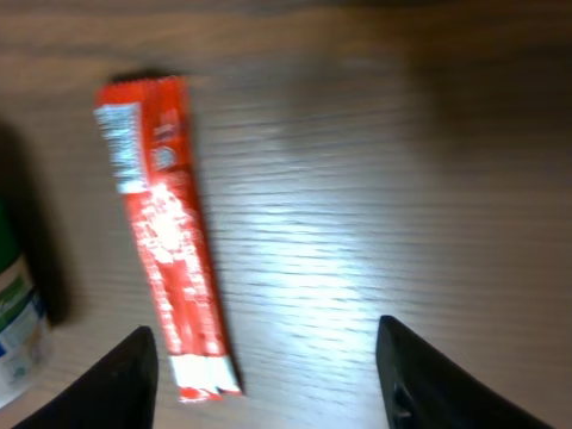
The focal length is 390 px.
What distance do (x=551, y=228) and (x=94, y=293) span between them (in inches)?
7.69

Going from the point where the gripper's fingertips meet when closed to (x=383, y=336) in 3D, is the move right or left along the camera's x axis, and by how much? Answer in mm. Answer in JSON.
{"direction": "right", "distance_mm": 29}

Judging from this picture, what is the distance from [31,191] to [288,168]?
0.123m

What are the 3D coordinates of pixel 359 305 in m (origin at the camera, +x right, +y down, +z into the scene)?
(0.029, 0.037, 0.159)

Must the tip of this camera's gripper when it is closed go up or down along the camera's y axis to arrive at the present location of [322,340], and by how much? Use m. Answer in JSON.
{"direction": "down", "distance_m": 0.020}

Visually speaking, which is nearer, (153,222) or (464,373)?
(464,373)

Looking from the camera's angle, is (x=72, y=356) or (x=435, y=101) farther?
(x=72, y=356)

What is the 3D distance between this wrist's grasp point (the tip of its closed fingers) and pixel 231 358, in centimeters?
10.0

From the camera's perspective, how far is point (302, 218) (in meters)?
0.149

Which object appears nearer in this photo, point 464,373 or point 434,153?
point 464,373

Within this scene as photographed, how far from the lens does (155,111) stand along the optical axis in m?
0.134

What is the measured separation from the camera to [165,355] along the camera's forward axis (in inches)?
7.71

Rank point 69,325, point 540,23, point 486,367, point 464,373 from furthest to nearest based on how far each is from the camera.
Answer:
point 69,325 > point 486,367 > point 540,23 > point 464,373

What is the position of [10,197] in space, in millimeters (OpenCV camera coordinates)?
(-133, -8, 175)

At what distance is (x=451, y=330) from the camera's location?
0.509 feet

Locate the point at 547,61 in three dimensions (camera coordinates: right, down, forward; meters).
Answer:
(0.074, -0.043, 0.114)

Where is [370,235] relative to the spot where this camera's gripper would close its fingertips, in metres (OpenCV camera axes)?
(0.038, -0.027, 0.051)

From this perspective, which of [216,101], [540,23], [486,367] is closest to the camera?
[540,23]

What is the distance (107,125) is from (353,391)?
15.4 centimetres

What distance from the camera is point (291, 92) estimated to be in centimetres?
13.1

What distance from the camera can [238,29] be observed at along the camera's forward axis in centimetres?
12.6

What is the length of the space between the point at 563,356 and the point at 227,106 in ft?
0.505

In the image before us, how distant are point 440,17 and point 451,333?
113mm

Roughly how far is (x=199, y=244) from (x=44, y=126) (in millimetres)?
84

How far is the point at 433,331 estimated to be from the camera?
0.515 ft

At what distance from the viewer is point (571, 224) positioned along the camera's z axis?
130 millimetres

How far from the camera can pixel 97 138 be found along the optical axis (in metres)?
0.153
